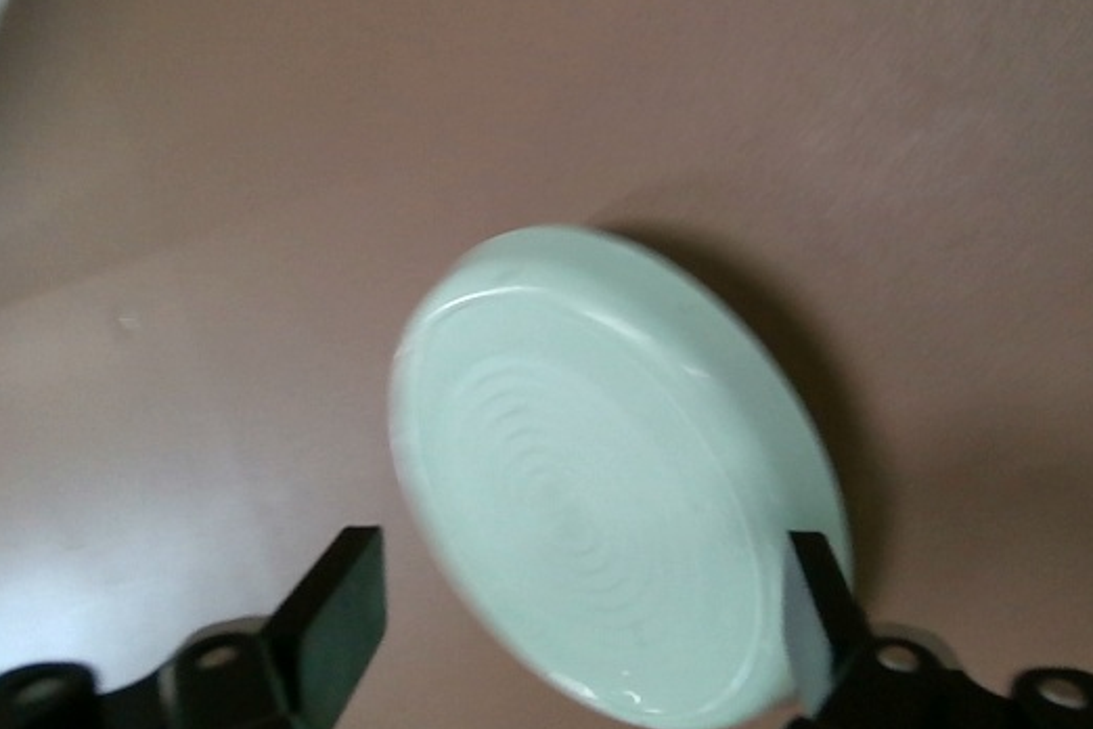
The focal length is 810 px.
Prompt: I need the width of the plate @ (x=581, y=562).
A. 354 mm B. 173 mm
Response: B. 173 mm

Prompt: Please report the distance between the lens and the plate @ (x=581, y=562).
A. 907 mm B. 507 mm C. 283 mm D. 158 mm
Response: C. 283 mm

